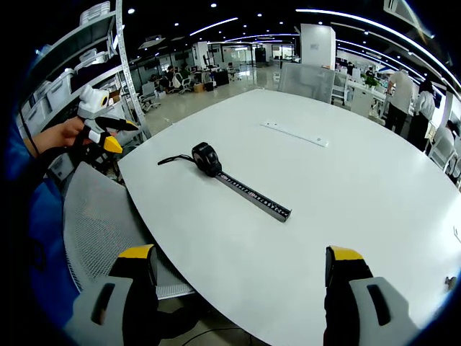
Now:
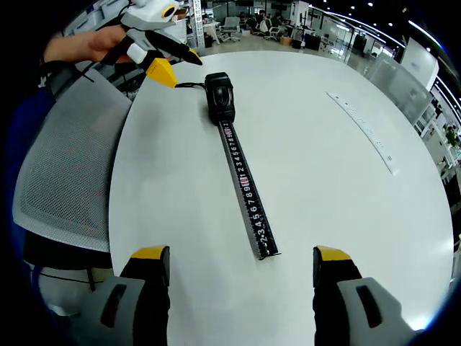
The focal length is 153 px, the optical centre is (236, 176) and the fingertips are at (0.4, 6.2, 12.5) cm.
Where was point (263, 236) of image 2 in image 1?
[278, 210]
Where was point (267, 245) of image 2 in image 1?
[283, 212]
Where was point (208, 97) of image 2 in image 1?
[200, 162]
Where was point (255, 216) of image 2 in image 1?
[268, 204]
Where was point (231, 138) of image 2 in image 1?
[228, 179]
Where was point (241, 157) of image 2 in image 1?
[242, 185]
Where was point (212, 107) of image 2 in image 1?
[205, 167]
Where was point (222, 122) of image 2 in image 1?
[216, 173]
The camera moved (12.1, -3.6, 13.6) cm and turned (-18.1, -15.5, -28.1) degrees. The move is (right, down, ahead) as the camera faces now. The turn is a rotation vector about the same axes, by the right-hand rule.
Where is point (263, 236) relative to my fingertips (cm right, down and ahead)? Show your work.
Match in image 1: (278, 210)
Lens distortion: small
Corrected for the turn = (278, 210) rotated by (18.1, 15.5, 28.1) degrees = (312, 191)
Disparity in x = 312 - 263 = 49 px
Pixels from centre = 312 - 236 = 76 px
Depth = (focal length * move right - pixels from centre * move ahead) / disparity = (153 * 12.1 - 76 * 13.6) / 49 = (1851.3 - 1033.6) / 49 = 817.7 / 49 = 16.7 cm
Right of the camera: about 3.2 cm
Down from the camera: about 7.0 cm
Offset = (right, down, depth) - fingertips = (3.2, 7.0, 16.7) - (0.4, 6.2, 12.5) = (2.8, 0.8, 4.2) cm
Would the fingertips close on that exact spot? no
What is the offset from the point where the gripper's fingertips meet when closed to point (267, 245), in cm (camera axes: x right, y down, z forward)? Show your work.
Match in image 1: (283, 212)
Lens distortion: small
Corrected for the turn = (283, 212) rotated by (18.1, 15.5, 28.1) degrees = (315, 195)
Disparity in y = 195 - 245 = -50 px
Pixels from centre = 195 - 176 = 19 px
Depth = (focal length * move down - pixels from centre * move ahead) / disparity = (153 * (-3.6) - 19 * 13.6) / (-50) = (-550.8 - 258.4) / (-50) = -809.2 / (-50) = 16.2 cm
Right of the camera: about 3.6 cm
Down from the camera: about 7.9 cm
Offset = (right, down, depth) - fingertips = (3.6, 7.9, 16.2) - (0.4, 6.2, 12.5) = (3.2, 1.7, 3.7) cm
Would the fingertips close on that exact spot? no
